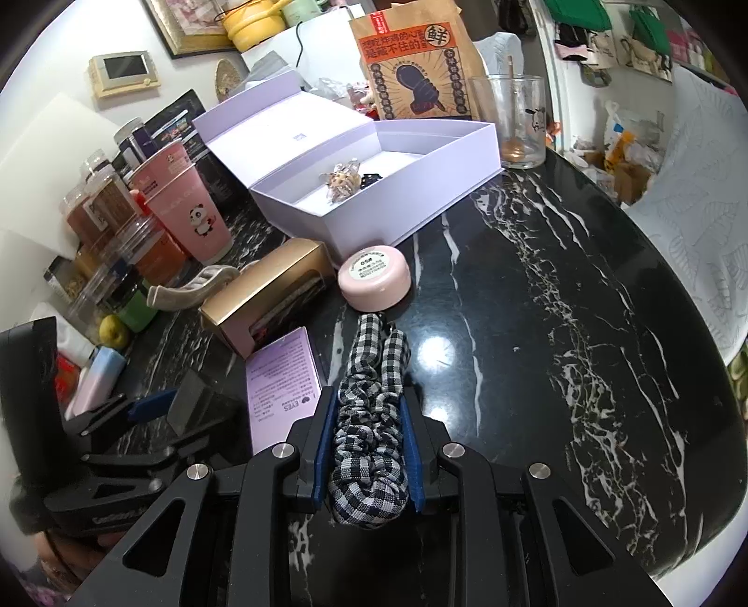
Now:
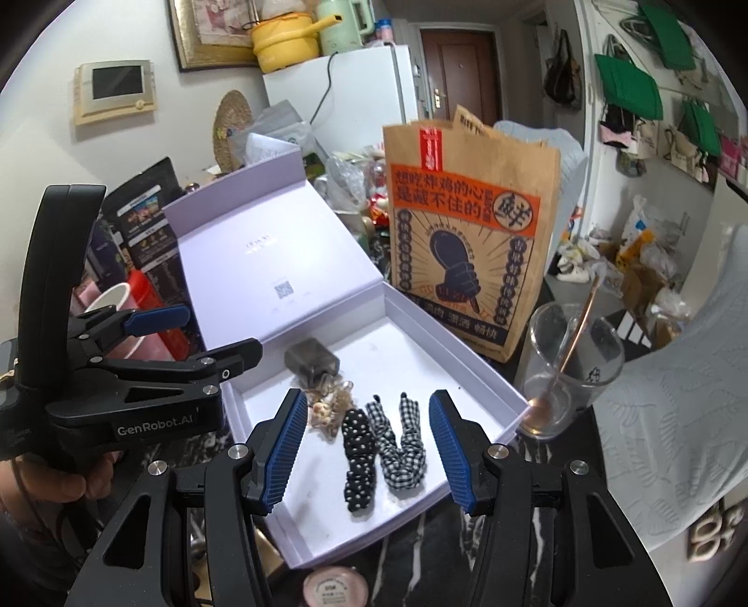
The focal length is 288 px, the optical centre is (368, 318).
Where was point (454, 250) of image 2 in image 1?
[413, 74]
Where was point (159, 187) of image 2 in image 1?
[187, 110]
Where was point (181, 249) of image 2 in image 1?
[210, 148]
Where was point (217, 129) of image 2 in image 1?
[218, 87]
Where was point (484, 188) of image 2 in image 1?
[415, 30]
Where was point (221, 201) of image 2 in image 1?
[238, 110]
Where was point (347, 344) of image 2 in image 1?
hidden
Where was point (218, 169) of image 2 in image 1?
hidden
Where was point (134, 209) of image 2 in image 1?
[166, 130]
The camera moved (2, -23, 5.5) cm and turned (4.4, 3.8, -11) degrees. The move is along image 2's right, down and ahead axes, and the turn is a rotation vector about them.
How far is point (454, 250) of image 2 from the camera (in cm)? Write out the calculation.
Match in image 1: (413, 74)
Lens distortion: too large to triangulate
Depth ~ 25.8 cm
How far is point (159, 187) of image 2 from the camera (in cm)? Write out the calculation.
Match in image 1: (187, 110)
Lens distortion: too large to triangulate
Depth ~ 30.7 cm
